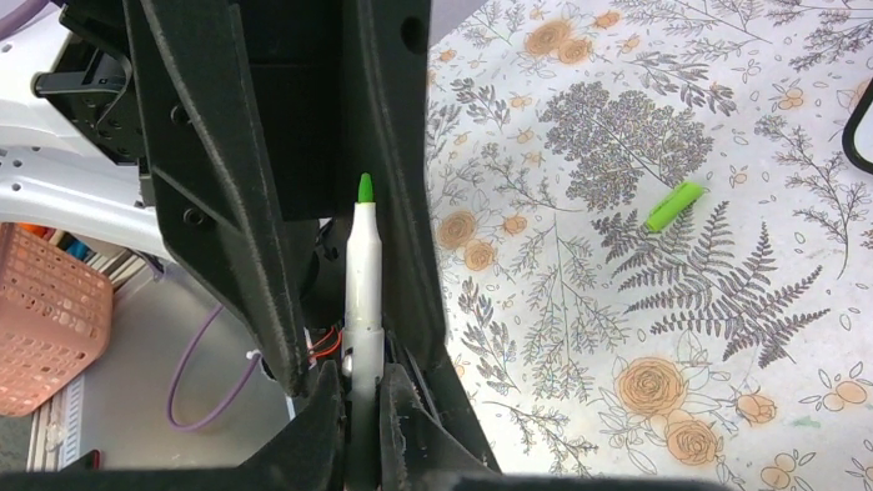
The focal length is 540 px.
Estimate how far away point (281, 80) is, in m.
0.15
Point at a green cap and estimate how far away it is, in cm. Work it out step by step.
Position in the image: (688, 190)
Edges: (647, 227), (696, 184)
Span in pixels = √((696 − 647)² + (227 − 184)²) = 65 px
True span ≈ 4.3 cm
Distance = focal length × true span ÷ span in pixels = 540 × 4.3 ÷ 65 = 35.7 cm
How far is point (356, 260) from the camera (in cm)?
12.6
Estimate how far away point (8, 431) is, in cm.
200.1
